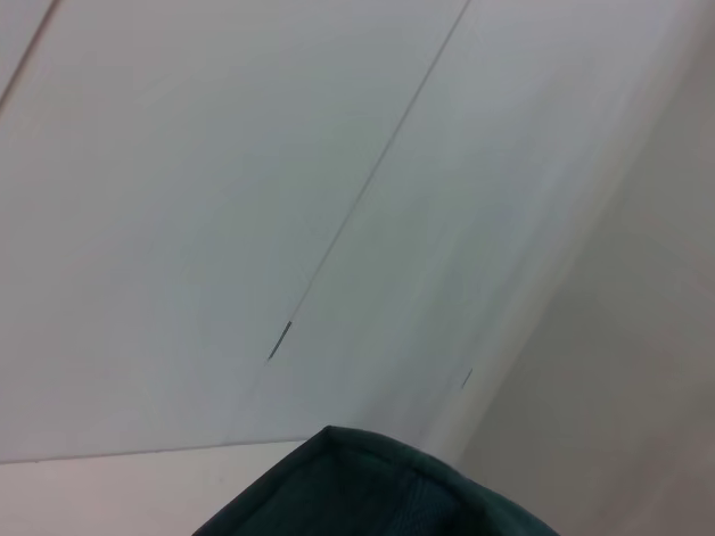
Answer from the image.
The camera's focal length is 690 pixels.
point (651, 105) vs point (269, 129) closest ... point (269, 129)
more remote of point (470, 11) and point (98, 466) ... point (470, 11)
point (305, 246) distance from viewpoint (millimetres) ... 629
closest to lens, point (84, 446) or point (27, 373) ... point (27, 373)
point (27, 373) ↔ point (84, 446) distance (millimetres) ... 101
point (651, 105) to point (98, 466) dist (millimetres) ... 1314
